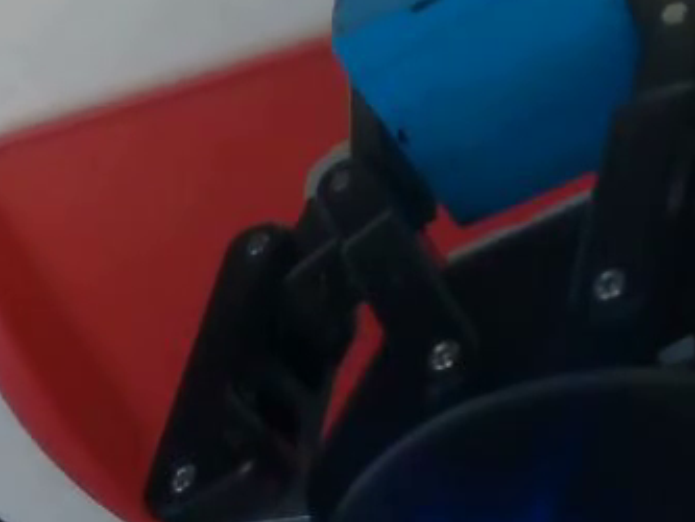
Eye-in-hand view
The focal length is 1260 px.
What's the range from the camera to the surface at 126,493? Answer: Roughly 61.8 cm.
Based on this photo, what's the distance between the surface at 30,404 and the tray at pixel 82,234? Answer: Roughly 8.5 cm.
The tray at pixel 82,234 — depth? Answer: Roughly 55.4 cm.
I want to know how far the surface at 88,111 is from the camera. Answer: Roughly 51.5 cm.
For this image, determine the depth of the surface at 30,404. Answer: Roughly 58.0 cm.
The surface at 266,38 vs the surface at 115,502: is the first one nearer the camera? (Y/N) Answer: Y.
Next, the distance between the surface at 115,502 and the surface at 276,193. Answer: Roughly 18.8 cm.
